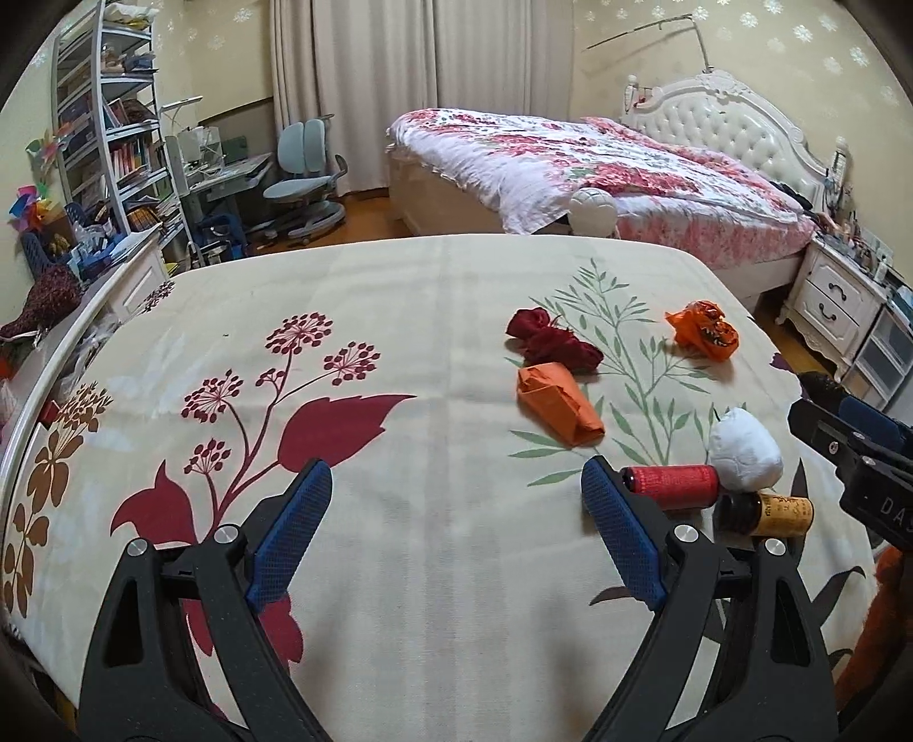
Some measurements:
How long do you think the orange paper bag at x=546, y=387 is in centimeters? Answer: approximately 5.2 cm
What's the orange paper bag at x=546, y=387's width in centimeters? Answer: approximately 2.7 cm
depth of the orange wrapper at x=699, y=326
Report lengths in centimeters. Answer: approximately 21.5 cm
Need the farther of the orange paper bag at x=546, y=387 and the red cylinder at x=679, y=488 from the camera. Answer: the orange paper bag
